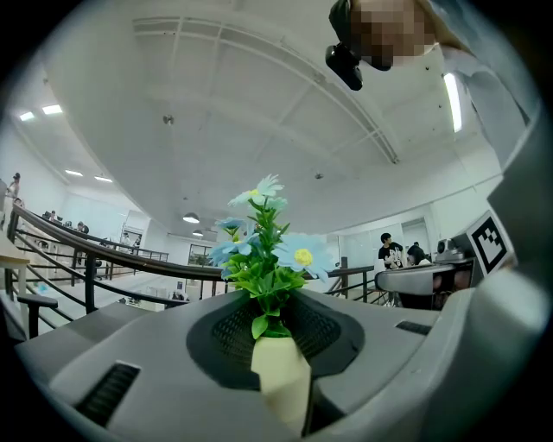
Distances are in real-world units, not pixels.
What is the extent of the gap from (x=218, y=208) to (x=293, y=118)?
4.678m

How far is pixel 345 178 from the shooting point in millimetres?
3688

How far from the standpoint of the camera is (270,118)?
213.6 centimetres

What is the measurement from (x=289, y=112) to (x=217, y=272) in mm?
2703

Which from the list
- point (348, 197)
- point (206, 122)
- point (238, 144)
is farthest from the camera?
point (348, 197)

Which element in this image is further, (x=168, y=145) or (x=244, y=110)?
(x=168, y=145)

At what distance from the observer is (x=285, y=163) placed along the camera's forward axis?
333.8 centimetres

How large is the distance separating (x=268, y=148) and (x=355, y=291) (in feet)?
16.712

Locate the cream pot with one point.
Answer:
(281,383)

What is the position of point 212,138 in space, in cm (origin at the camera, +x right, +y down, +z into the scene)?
(-142.5, -185.2, 251.8)

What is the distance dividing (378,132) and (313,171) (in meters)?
1.944

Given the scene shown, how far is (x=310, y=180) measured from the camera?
3931mm

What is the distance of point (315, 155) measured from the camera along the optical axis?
2.963 meters

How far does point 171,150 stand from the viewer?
2605 mm

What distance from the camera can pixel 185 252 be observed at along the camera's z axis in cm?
593.7

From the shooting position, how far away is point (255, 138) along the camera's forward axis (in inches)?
102.38

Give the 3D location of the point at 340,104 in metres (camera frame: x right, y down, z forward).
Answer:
(1.029, -1.852, 1.564)

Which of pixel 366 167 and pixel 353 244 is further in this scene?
pixel 353 244
